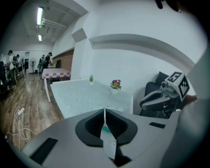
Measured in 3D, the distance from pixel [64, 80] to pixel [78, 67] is 1.69 m.
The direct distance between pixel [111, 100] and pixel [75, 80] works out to 0.60 m.
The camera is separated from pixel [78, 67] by 0.85 m.
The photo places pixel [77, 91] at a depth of 0.41 m.
